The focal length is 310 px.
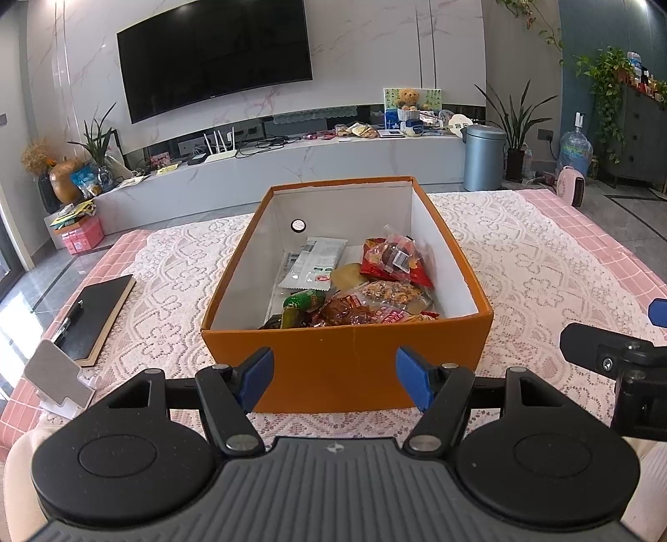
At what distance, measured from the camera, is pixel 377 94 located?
170.8 centimetres

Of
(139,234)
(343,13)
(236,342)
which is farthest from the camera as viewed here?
(343,13)

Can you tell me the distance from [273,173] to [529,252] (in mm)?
1557

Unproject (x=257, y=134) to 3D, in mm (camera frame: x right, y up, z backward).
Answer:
(-500, 940, -1812)

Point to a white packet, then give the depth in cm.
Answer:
[317, 263], 41.5 cm

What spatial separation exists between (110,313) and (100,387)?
0.141 metres

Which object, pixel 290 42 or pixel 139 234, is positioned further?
pixel 290 42

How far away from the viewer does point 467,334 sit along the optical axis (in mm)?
204

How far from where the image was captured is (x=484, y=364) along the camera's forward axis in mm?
297

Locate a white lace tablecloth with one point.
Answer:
(521, 267)

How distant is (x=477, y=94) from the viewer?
5.603ft

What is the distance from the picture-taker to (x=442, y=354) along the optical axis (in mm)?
216

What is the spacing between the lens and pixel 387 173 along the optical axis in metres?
1.770

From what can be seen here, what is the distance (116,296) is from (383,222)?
45.7 centimetres

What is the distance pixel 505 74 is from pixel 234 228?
2210 mm

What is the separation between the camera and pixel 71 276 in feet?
4.769

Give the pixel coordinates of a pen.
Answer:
(68, 324)

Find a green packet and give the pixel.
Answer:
(304,300)

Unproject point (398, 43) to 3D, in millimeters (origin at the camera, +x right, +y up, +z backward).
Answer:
(399, 1472, -1498)

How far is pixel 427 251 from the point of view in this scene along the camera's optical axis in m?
0.383

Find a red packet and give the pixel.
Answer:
(396, 261)

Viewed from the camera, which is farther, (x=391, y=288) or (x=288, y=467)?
(x=391, y=288)

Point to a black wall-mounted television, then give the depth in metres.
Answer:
(215, 54), 1.370 metres
